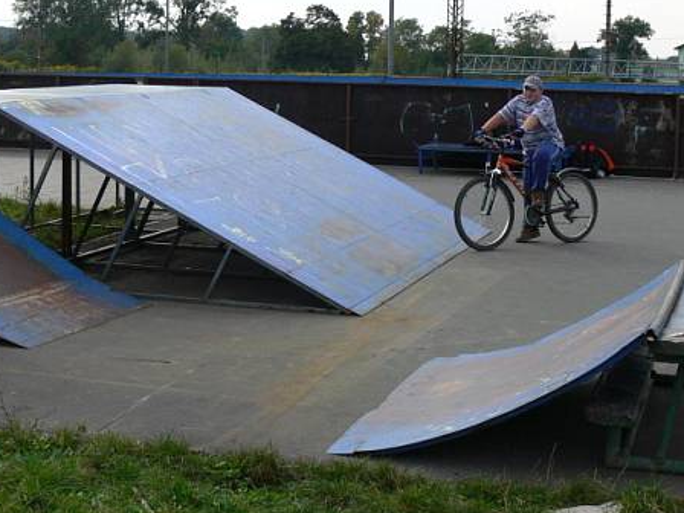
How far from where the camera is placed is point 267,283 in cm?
1124

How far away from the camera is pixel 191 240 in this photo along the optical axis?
45.1 ft

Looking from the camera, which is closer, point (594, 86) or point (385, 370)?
point (385, 370)

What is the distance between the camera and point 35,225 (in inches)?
537

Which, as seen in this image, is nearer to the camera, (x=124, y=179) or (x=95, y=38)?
(x=124, y=179)

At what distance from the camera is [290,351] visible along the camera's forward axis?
849cm

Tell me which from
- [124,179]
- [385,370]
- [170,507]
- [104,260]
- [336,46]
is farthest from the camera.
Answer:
[336,46]

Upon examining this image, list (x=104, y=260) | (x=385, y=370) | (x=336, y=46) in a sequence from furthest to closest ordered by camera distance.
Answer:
(x=336, y=46) > (x=104, y=260) > (x=385, y=370)

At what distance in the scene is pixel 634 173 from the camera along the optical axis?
23192mm

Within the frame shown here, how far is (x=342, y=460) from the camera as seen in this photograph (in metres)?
5.94

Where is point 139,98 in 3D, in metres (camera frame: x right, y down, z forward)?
(-1.97, -1.54, 12.80)

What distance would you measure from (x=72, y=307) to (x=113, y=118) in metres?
2.70

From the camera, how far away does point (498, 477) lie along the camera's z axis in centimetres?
569

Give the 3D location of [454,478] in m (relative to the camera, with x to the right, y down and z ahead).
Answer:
(0.48, 0.95, 5.70)

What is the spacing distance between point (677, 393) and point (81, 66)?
209 ft

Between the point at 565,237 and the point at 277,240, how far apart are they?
15.3 feet

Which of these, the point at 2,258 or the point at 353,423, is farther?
the point at 2,258

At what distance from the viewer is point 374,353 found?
8559mm

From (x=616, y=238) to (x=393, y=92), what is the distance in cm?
1008

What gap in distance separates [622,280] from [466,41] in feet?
224

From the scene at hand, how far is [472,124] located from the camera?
23.5 metres

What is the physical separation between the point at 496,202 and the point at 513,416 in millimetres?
10810

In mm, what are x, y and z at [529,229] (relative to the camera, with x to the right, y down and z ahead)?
(1971, -282, 14012)
